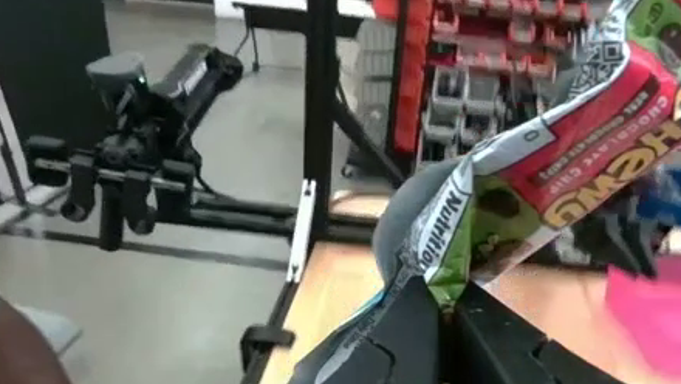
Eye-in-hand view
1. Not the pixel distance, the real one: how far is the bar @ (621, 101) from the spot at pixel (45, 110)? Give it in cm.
309.9 cm
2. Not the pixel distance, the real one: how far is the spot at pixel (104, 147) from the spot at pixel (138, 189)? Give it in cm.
6.6 cm
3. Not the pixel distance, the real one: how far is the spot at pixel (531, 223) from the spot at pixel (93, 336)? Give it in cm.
214.8 cm
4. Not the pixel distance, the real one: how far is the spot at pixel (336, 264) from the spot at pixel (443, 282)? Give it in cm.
71.4 cm
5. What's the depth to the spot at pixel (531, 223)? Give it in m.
0.098 m
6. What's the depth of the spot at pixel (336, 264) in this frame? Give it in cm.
80.2 cm
